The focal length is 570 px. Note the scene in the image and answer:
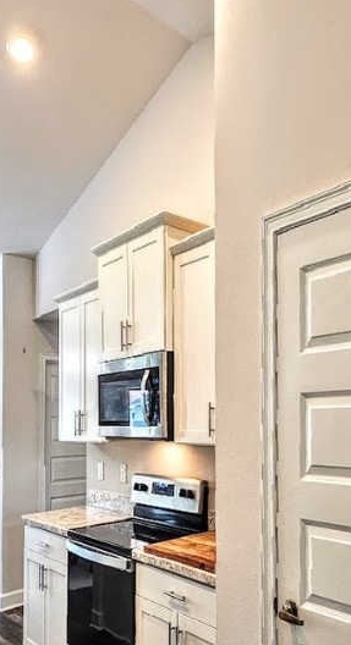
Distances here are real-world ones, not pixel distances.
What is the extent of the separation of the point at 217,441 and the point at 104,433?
4.91ft

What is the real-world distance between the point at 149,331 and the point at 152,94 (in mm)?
1591

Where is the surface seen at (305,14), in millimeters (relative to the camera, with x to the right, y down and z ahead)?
(412, -980, 1808)

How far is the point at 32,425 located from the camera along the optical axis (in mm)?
4885

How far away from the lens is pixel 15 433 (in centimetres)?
476

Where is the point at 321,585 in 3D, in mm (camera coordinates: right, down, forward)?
(419, 759, 1605)

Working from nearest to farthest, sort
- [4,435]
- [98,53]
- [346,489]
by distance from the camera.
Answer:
[346,489], [98,53], [4,435]

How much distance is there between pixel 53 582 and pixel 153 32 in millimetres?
3182

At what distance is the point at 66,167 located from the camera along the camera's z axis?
13.1 feet

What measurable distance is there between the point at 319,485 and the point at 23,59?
9.18 ft

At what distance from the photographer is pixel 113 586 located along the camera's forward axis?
2720mm

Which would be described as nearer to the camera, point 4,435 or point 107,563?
point 107,563

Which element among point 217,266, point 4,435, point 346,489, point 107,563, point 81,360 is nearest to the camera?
point 346,489

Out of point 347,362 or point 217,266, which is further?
point 217,266

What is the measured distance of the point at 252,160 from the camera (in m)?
1.95

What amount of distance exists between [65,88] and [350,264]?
2.49 meters

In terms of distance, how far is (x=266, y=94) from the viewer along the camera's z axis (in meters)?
1.92

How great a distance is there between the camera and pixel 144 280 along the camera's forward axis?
307 cm

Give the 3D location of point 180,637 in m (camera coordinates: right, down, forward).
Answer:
(0.02, 1.30, 2.31)

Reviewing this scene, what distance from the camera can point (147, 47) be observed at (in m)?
3.26

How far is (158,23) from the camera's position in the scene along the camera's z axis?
313 centimetres

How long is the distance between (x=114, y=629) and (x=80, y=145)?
2.92 m

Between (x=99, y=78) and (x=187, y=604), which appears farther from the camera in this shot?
(x=99, y=78)
